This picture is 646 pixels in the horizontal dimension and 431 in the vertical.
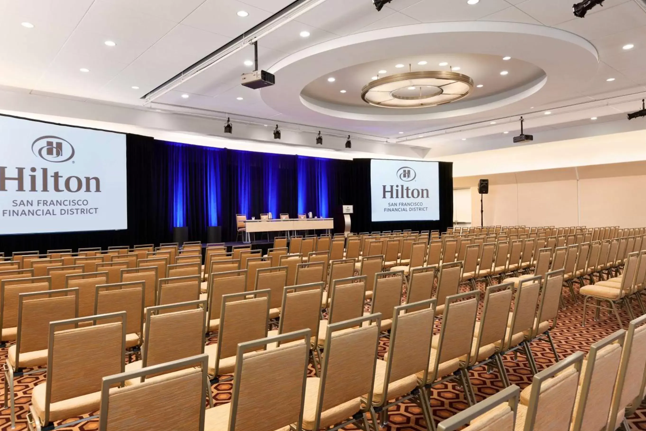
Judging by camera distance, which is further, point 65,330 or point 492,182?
point 492,182

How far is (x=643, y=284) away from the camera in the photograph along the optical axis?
549 cm

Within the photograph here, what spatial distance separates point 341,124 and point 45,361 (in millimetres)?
12252

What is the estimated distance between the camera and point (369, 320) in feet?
7.65

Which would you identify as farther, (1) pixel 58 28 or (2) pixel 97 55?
(2) pixel 97 55

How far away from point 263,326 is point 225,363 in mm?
399

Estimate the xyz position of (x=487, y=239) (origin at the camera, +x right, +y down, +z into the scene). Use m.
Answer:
(3.75, 0.54, 9.28)

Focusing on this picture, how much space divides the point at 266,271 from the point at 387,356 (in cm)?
240

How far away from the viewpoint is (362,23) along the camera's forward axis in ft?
21.9

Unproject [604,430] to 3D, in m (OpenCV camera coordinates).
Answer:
(1.41, 1.08, 2.04)

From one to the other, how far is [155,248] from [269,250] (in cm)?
300

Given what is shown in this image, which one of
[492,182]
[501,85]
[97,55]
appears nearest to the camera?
[97,55]

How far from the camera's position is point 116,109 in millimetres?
11438

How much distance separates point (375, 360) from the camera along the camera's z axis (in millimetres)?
2304

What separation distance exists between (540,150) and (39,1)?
719 inches

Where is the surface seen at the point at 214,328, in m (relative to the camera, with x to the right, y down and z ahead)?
(-1.02, 1.06, 3.83)

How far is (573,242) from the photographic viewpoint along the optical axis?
8.81 metres

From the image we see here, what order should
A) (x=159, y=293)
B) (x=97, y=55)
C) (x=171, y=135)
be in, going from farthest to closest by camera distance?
(x=171, y=135), (x=97, y=55), (x=159, y=293)

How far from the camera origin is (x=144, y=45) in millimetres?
7348

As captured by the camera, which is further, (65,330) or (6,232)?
(6,232)

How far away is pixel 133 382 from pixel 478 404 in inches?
94.4

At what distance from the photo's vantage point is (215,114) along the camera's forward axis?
12.7 metres

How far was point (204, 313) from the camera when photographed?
278 cm
